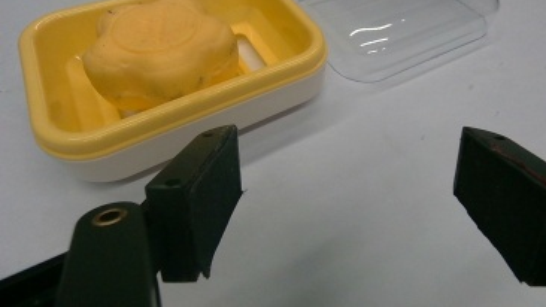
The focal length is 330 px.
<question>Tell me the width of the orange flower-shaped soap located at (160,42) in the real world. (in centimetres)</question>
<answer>6.2 centimetres</answer>
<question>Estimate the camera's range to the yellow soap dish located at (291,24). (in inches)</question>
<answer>6.9 inches</answer>
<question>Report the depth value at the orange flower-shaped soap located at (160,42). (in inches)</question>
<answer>5.4 inches</answer>
